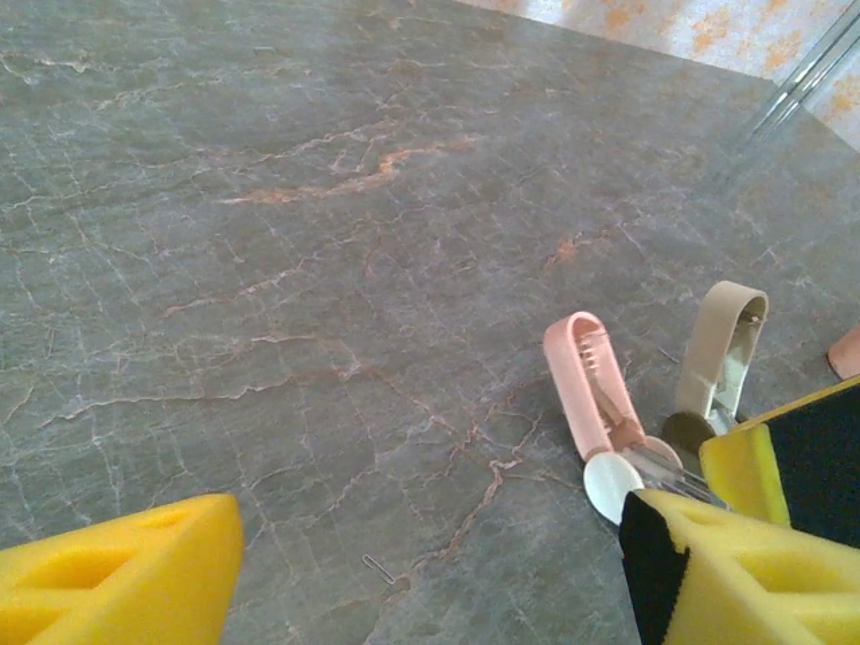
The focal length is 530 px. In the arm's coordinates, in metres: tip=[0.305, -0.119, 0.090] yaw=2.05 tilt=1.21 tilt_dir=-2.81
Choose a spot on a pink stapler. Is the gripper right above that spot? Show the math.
Pink stapler: pixel (578, 376)
Going straight down, the gripper lands at: (335, 622)
Gap right in the picture ≈ 0.072 m
Gap up in the picture ≈ 0.076 m
Picture right, in the arm's axes = (cos(yaw), sin(yaw)) = (cos(2.05), sin(2.05)) = (-0.461, 0.887)
Picture up, in the arm's axes = (-sin(yaw), cos(yaw)) = (-0.887, -0.461)
Move = gap right * picture right + gap up * picture up = 0.072 * (-0.461, 0.887) + 0.076 * (-0.887, -0.461) = (-0.101, 0.029) m
New position = tip + move = (0.305, -0.119) + (-0.101, 0.029) = (0.204, -0.090) m
Distance to move = sqrt((-0.101)^2 + 0.029^2) = 0.105 m
Lined up (within 0.02 m)? 0.105 >= 0.02, so no
